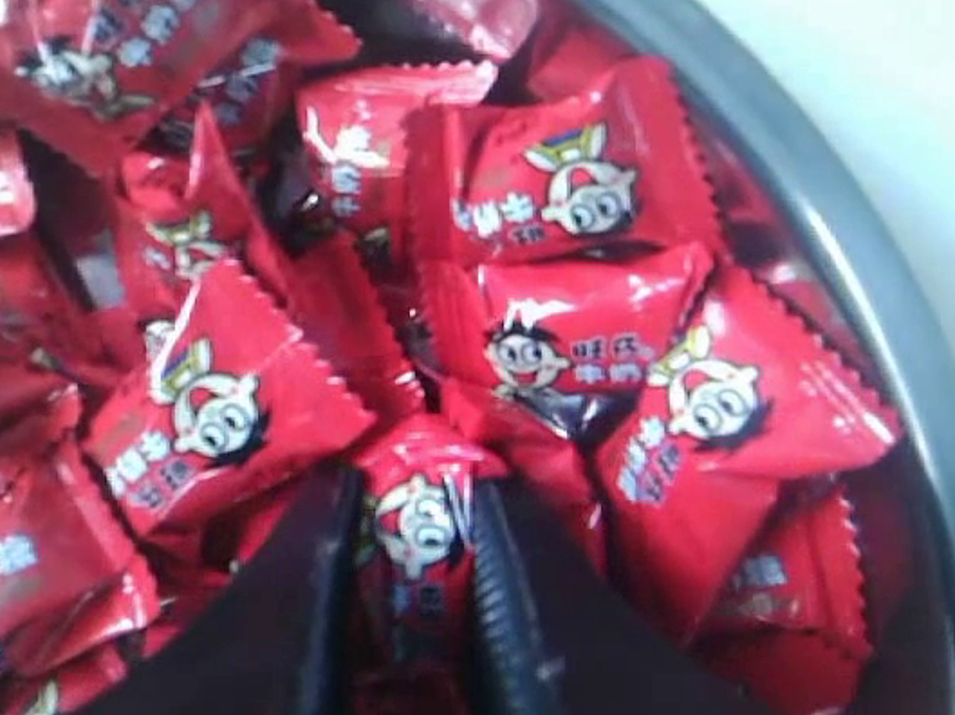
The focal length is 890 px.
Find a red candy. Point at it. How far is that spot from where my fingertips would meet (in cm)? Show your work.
Where the fingertips would meet: pixel (414, 525), depth ~ 12.0 cm
Red candy: pixel (748, 408), depth ~ 10.9 cm
Ahead = object depth - fingertip depth = 10.9 - 12.0 = -1.1 cm
Right of the fingertips ~ 4.1 cm
Down from the fingertips ~ -1.7 cm
Total distance = sqrt(ahead**2 + right**2 + down**2) = sqrt((-1.1)**2 + 4.1**2 + (-1.7)**2) = 4.6 cm
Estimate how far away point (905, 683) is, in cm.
10.9
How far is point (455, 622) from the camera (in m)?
0.100
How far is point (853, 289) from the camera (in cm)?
10.1
